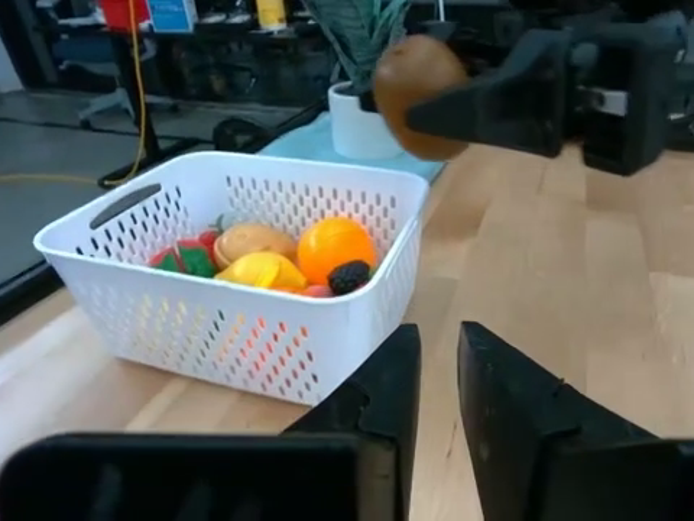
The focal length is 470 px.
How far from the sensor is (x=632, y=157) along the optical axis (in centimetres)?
20.2

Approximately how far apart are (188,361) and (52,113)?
14.101 ft

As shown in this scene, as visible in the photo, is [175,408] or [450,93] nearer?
[450,93]

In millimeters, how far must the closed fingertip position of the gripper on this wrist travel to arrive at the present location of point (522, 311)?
230

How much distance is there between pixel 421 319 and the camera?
0.316 m

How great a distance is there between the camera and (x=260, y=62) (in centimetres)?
354.3

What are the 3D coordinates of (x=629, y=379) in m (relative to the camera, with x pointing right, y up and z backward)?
(0.165, -0.070, -0.256)

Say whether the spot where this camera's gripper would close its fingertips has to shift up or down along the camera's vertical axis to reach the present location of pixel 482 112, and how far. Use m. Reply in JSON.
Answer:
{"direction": "up", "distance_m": 0.092}

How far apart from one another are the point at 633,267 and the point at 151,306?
0.341 m

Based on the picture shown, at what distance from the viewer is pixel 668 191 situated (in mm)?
452

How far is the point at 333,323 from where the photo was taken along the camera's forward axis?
0.208 m

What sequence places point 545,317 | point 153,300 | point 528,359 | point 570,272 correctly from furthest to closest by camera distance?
1. point 570,272
2. point 545,317
3. point 153,300
4. point 528,359

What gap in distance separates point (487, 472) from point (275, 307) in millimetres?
144

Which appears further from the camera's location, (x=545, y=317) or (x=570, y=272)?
(x=570, y=272)

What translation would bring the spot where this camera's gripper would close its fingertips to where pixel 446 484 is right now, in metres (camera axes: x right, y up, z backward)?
(0.025, -0.085, -0.107)

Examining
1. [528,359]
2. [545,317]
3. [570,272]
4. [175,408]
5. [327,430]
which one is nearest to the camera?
[327,430]

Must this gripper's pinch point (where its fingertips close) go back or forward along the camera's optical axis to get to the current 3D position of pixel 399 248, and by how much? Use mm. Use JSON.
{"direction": "forward", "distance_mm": 130}

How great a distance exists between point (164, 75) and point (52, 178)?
1389mm

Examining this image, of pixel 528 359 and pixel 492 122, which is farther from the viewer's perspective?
pixel 492 122

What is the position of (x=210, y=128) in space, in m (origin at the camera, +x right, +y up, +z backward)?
(-0.939, 0.920, -3.377)

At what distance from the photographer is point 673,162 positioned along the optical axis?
20.31 inches

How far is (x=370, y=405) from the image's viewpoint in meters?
0.067

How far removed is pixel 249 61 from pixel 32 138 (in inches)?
60.93

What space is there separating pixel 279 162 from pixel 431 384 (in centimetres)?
18.9

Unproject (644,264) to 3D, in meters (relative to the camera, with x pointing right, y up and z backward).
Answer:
(0.238, -0.003, -0.350)

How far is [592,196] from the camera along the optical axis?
456 millimetres

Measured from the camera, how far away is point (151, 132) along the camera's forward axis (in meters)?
2.809
